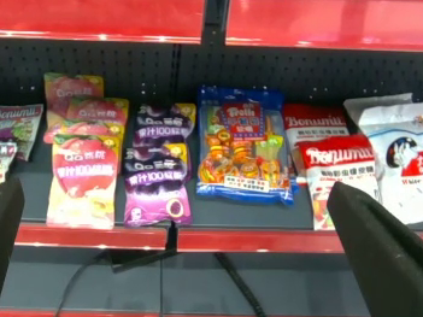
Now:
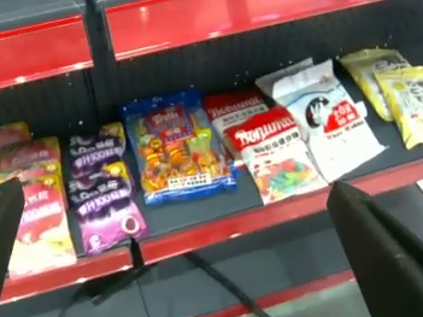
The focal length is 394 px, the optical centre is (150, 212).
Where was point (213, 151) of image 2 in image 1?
[279, 160]
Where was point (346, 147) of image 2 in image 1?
[419, 197]
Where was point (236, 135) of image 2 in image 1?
[308, 151]
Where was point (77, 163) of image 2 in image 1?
[141, 132]
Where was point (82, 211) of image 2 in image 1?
[132, 181]
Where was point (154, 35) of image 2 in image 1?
[271, 29]
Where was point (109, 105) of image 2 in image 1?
[189, 84]
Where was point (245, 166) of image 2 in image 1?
[306, 185]
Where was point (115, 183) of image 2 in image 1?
[171, 163]
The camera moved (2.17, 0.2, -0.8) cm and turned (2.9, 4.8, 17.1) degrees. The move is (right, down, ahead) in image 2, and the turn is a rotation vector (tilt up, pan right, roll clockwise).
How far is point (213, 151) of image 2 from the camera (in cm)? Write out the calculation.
In image 1: (279, 160)
Lens distortion: small
Corrected for the turn = (279, 160) rotated by (-2.9, -4.8, -17.1) degrees = (226, 151)
Shift in x = 226 - 213 = 13 px
Pixels from centre = 226 - 150 = 76 px
Depth = (focal length * move right - pixels from centre * move ahead) / shift = (394 * 2.17 - 76 * (-0.8)) / 13 = (854.98 - (-60.8)) / 13 = 915.78 / 13 = 70.4 cm
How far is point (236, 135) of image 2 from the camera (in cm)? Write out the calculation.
In image 1: (308, 151)
Lens distortion: small
Corrected for the turn = (308, 151) rotated by (-2.9, -4.8, -17.1) degrees = (249, 135)
Shift in x = 249 - 236 = 13 px
Pixels from centre = 249 - 150 = 99 px
Depth = (focal length * move right - pixels from centre * move ahead) / shift = (394 * 2.17 - 99 * (-0.8)) / 13 = (854.98 - (-79.2)) / 13 = 934.18 / 13 = 71.9 cm
